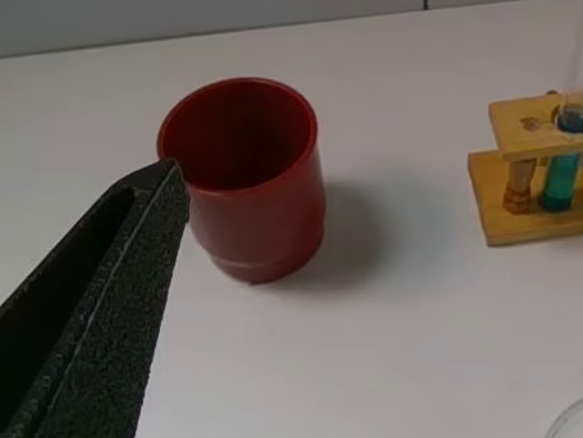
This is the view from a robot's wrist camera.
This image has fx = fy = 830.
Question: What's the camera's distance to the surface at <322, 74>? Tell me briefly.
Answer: About 56.8 centimeters from the camera.

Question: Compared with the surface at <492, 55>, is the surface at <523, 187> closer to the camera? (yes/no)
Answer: yes

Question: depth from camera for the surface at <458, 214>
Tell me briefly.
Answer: Maybe 48.6 centimeters.

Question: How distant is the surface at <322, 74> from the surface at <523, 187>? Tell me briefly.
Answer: About 17.7 centimeters, straight-line.

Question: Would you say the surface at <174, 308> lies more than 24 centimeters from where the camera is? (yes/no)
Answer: yes

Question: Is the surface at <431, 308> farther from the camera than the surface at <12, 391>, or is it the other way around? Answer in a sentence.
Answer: My answer is the surface at <431, 308>.

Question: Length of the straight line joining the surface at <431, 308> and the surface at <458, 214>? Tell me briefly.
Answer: Just about 6.6 centimeters.

